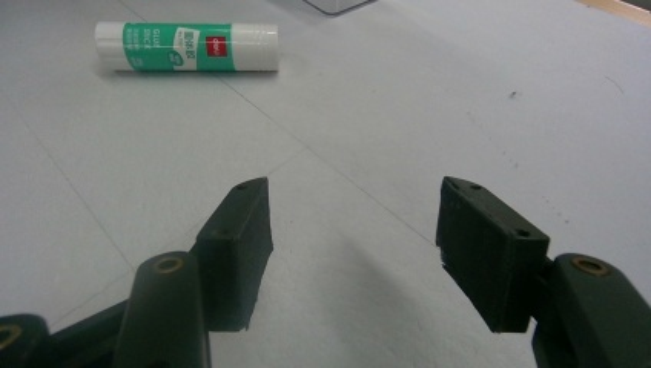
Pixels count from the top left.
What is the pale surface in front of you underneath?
The pale surface is underneath a glue stick lying on its side.
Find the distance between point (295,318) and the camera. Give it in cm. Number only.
12.1
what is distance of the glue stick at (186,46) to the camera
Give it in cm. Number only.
17.9
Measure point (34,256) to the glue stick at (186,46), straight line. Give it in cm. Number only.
12.1
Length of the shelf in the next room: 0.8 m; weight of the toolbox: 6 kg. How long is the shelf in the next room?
The shelf in the next room is 0.8 m long.
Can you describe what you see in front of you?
I see a pale, mostly empty surface with thin lines and a few small dark marks on it. A white and green glue stick lies on its side toward the upper left, and the edge of another object shows at the top. My two dark gripper fingers reach in from the bottom.
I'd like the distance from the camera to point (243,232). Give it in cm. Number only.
7.3
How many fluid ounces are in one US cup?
8 fluid ounces.
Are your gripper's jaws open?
Yes, the two jaws are apart with a clear gap between them.
